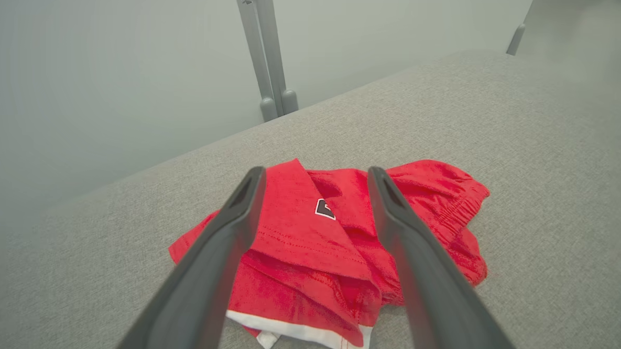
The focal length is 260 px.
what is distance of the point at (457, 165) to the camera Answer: 0.303 meters
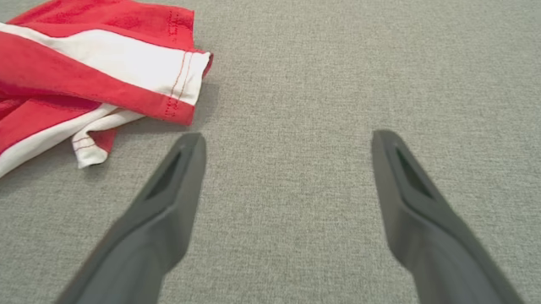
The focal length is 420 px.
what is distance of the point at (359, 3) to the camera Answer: 0.398 meters
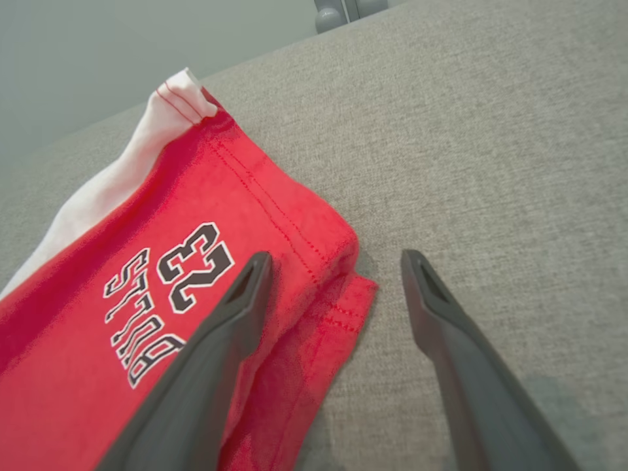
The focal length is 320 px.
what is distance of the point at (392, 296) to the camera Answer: 0.114 meters
